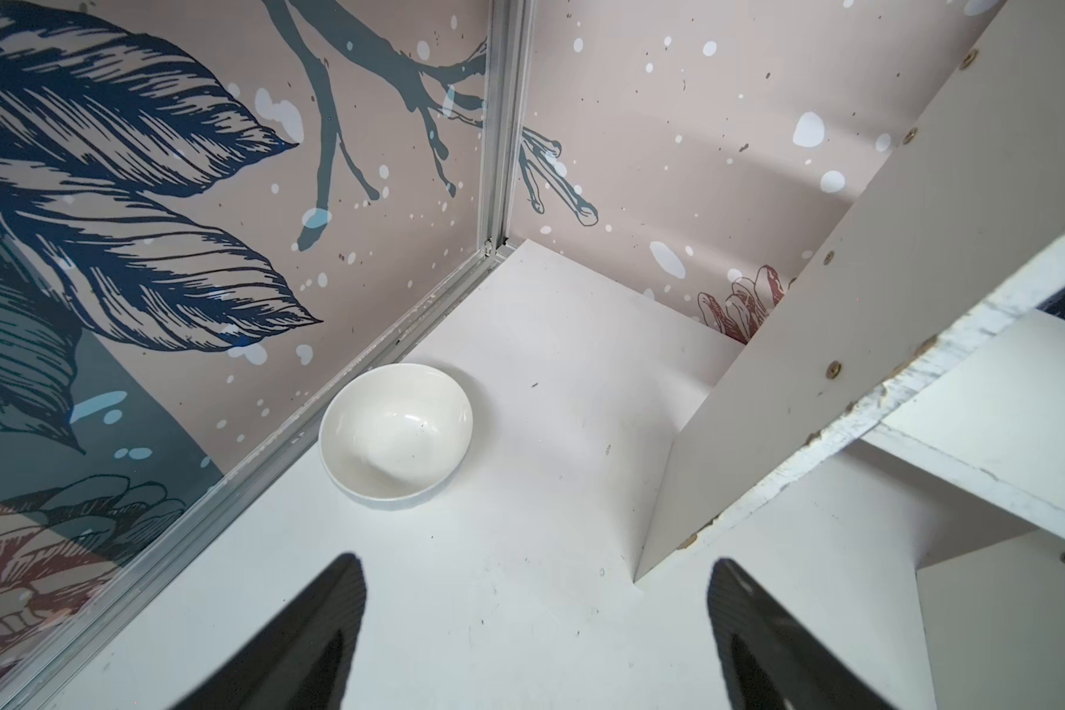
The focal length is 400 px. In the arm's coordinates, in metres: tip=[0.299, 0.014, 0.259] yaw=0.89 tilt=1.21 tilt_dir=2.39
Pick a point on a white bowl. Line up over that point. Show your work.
White bowl: at (397, 431)
Where the gripper would land: (477, 678)
Gap right in the picture ≈ -0.092 m
Gap up in the picture ≈ 0.167 m
Picture right, in the arm's axes = (cos(yaw), sin(yaw)) = (cos(0.89), sin(0.89)) = (0.629, 0.777)
Picture up, in the arm's axes = (-sin(yaw), cos(yaw)) = (-0.777, 0.629)
Move = gap right × picture right + gap up × picture up = -0.092 × (0.629, 0.777) + 0.167 × (-0.777, 0.629) = (-0.188, 0.034) m
New position = tip + move = (0.299, 0.014) + (-0.188, 0.034) = (0.111, 0.048) m
Distance to move = √((-0.188)² + 0.034²) = 0.191 m
Already lined up (within 0.02 m)? 0.191 ≥ 0.02, so no
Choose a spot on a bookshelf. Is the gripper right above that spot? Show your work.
Bookshelf: at (839, 344)
Where the gripper would land: (477, 678)
Gap right in the picture ≈ 0.136 m
Gap up in the picture ≈ 0.092 m
Picture right, in the arm's axes = (cos(yaw), sin(yaw)) = (cos(0.89), sin(0.89)) = (0.629, 0.777)
Picture up, in the arm's axes = (-sin(yaw), cos(yaw)) = (-0.777, 0.629)
Move = gap right × picture right + gap up × picture up = 0.136 × (0.629, 0.777) + 0.092 × (-0.777, 0.629) = (0.014, 0.164) m
New position = tip + move = (0.299, 0.014) + (0.014, 0.164) = (0.313, 0.178) m
Distance to move = √(0.014² + 0.164²) = 0.165 m
Lined up (within 0.02 m)? 0.165 ≥ 0.02, so no
